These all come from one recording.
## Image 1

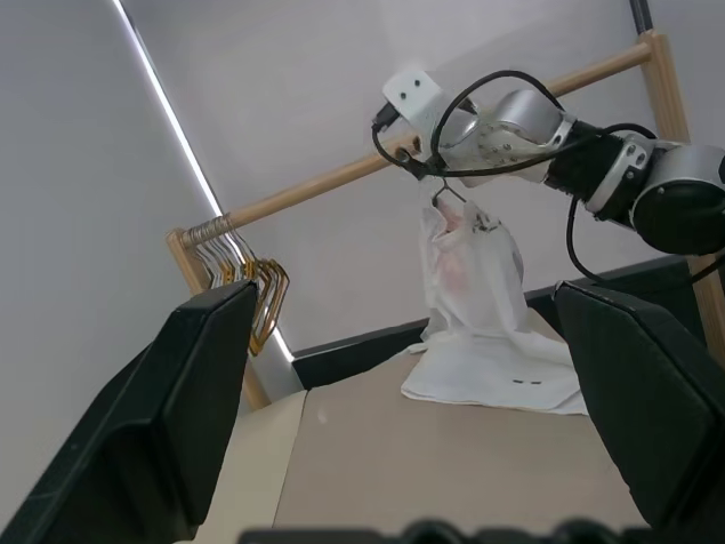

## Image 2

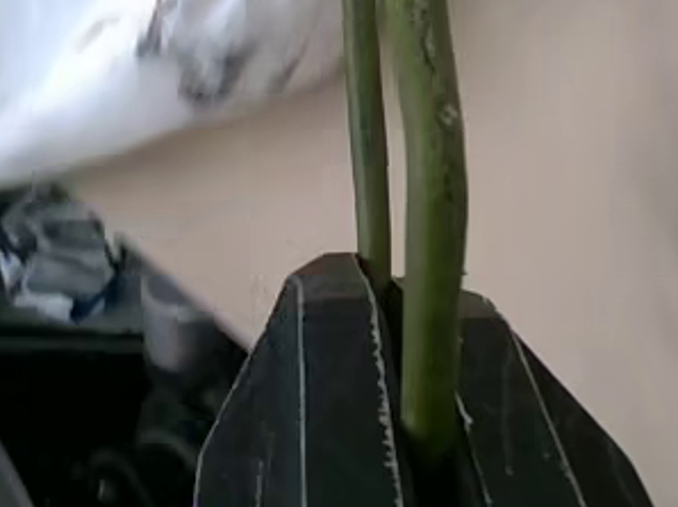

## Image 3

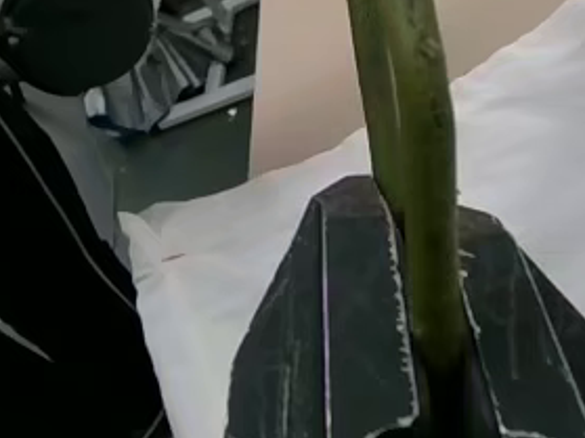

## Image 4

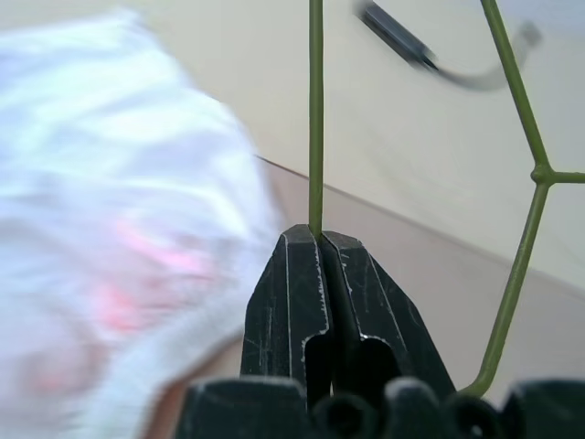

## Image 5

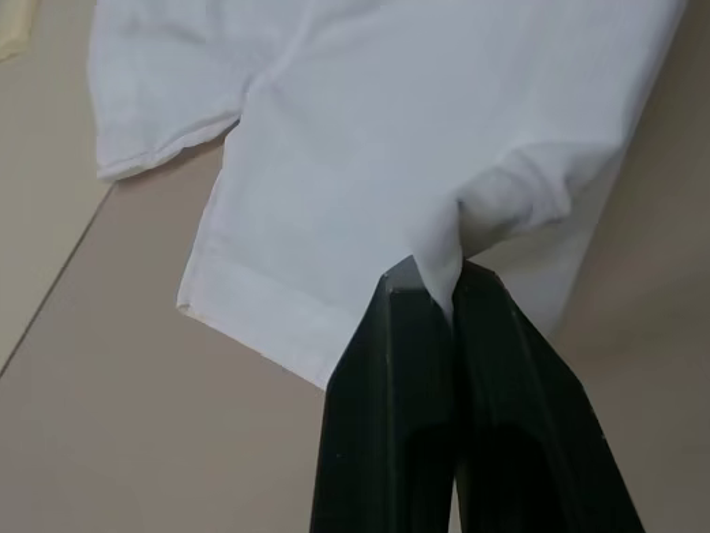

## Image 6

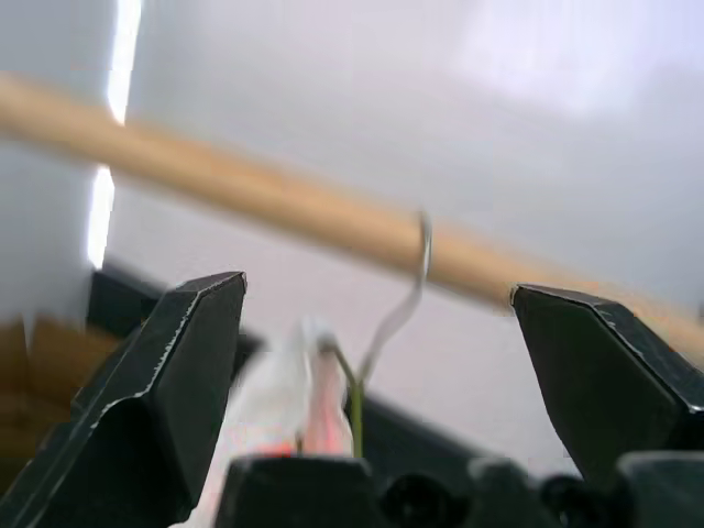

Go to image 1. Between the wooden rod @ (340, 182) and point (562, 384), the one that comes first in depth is point (562, 384).
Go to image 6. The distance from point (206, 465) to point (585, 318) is 7.2 centimeters.
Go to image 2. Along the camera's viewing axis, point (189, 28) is 16.6 centimeters out.
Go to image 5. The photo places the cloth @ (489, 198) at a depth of 7.8 centimeters.
